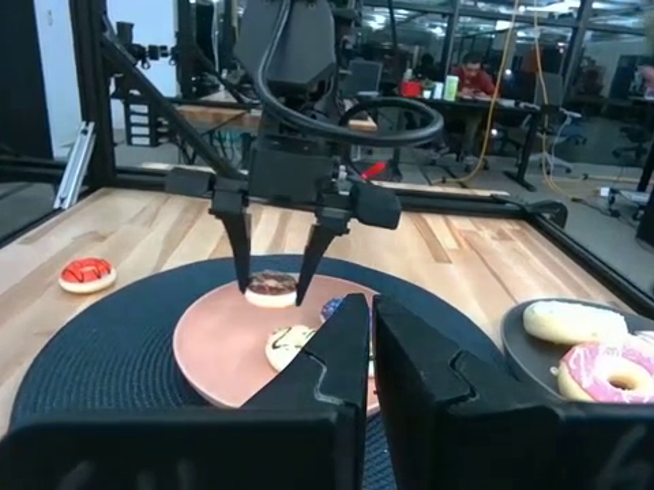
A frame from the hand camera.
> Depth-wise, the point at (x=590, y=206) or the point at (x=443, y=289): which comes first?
the point at (x=443, y=289)
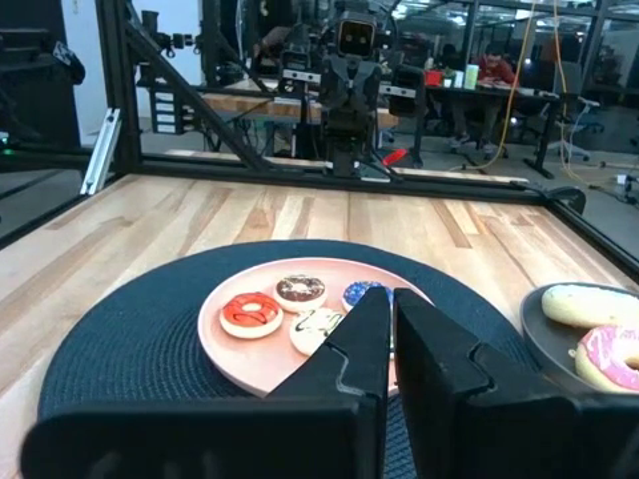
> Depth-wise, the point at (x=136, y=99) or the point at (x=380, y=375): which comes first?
the point at (x=380, y=375)
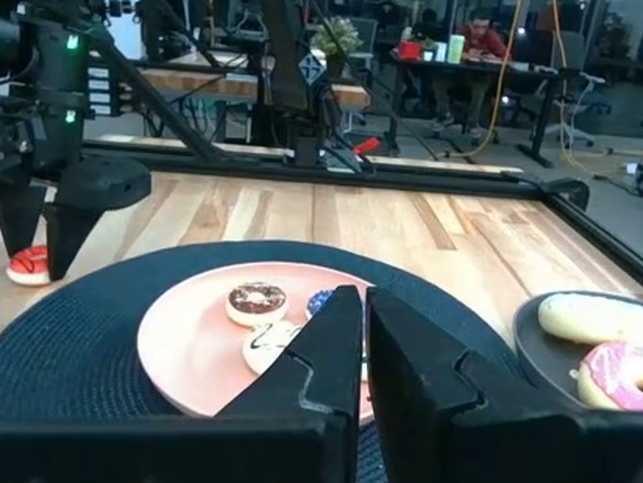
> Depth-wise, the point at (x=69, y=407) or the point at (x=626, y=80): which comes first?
the point at (x=69, y=407)
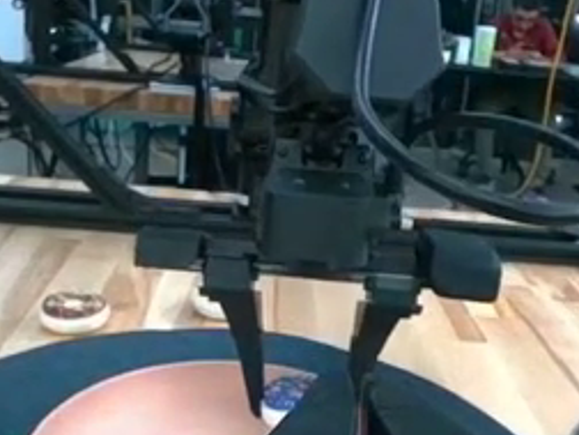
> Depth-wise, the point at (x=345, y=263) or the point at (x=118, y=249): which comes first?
the point at (x=345, y=263)
